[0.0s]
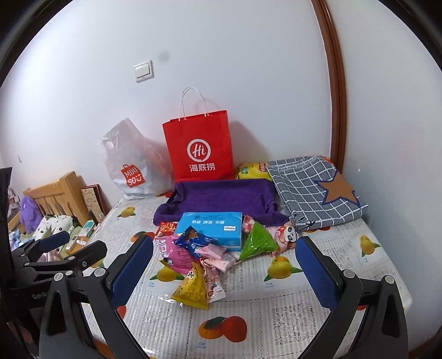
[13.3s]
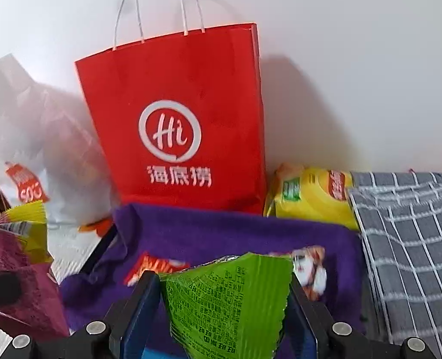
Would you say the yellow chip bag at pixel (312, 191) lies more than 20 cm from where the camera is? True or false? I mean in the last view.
true
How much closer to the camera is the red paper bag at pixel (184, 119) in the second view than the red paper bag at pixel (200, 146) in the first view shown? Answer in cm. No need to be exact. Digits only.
27
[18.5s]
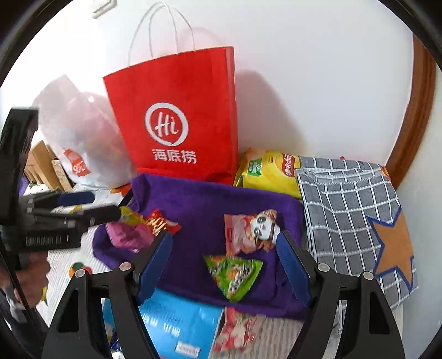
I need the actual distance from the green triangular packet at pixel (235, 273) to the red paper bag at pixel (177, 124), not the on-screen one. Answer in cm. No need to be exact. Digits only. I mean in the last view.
24
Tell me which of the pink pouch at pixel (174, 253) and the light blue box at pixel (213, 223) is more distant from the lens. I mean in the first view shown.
light blue box
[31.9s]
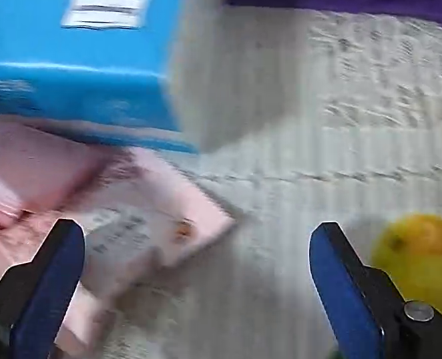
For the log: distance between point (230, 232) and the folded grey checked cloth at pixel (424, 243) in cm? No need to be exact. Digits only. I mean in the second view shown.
28
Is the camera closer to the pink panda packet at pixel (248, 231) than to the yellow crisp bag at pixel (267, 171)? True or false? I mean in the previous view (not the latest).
true
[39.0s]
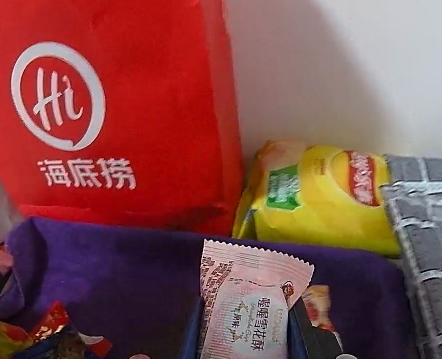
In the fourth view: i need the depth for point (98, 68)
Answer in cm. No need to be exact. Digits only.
11
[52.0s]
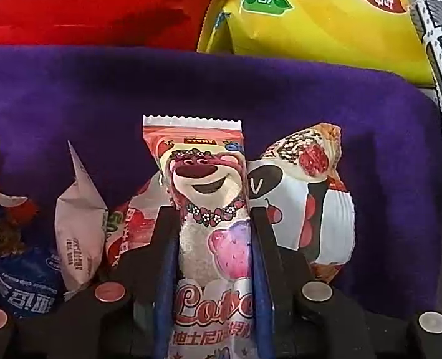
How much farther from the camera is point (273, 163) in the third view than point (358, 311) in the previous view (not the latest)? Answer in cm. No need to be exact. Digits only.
16
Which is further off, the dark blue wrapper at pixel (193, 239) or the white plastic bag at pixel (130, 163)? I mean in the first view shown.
white plastic bag
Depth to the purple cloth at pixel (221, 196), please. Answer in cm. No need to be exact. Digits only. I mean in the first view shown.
59
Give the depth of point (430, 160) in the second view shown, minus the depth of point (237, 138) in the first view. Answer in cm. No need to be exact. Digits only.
-30
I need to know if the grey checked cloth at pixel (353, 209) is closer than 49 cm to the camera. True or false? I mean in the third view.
true
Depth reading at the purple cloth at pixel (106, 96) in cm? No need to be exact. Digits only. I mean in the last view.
22
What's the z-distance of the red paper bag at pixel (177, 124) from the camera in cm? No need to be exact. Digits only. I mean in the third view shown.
26
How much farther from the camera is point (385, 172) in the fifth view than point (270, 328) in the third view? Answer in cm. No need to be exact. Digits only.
8
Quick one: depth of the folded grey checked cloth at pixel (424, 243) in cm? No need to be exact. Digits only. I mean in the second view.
27
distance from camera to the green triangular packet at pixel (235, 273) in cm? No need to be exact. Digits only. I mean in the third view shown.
20
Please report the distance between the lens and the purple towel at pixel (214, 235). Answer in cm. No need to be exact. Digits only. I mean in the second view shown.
37
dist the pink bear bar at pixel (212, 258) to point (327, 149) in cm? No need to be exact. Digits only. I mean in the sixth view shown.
7
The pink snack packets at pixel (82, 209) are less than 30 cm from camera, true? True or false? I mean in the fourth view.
true
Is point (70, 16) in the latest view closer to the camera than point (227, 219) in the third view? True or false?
true
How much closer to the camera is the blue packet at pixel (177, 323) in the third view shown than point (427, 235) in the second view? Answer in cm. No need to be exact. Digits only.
14
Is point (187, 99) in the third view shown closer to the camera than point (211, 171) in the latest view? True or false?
false
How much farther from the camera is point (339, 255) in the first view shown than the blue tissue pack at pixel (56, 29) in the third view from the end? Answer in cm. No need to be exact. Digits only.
19
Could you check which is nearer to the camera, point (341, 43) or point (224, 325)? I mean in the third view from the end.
point (224, 325)
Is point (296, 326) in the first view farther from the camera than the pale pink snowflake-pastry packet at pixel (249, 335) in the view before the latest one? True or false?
true
